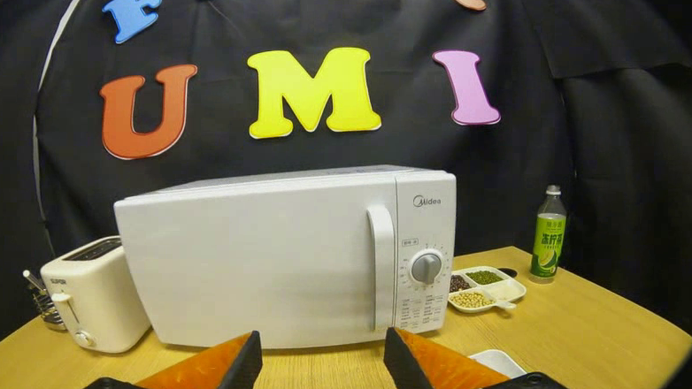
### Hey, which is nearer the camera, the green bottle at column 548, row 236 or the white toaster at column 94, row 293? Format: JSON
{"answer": "white toaster"}

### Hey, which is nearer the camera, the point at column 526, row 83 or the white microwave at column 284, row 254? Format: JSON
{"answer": "white microwave at column 284, row 254"}

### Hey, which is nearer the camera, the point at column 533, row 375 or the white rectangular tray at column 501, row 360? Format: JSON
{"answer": "point at column 533, row 375"}

